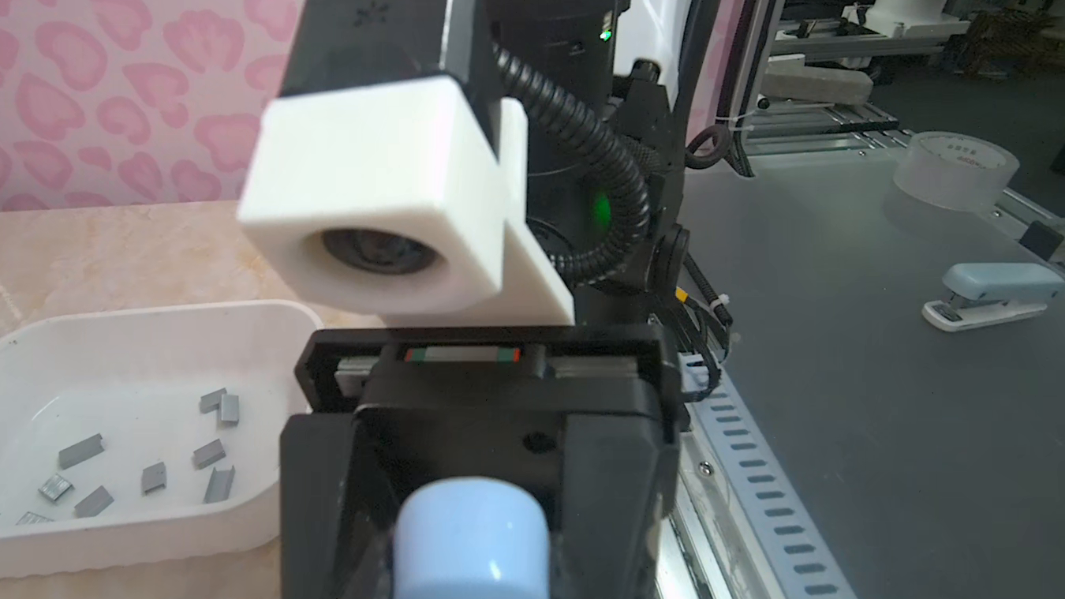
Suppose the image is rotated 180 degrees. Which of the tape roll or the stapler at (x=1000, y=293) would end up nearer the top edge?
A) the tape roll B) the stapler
B) the stapler

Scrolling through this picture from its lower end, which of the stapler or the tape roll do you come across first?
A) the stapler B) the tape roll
A) the stapler

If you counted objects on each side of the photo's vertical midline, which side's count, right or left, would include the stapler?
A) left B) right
B) right

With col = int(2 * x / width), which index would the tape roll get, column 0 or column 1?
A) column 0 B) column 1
B) column 1

